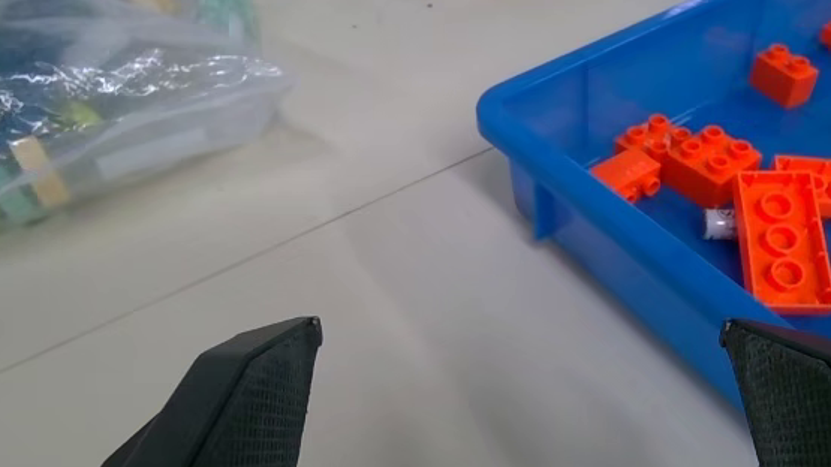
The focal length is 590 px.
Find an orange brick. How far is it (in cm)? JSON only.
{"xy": [786, 77], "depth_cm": 29.0}
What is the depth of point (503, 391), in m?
0.212
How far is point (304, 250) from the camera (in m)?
0.269
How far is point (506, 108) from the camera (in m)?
0.235
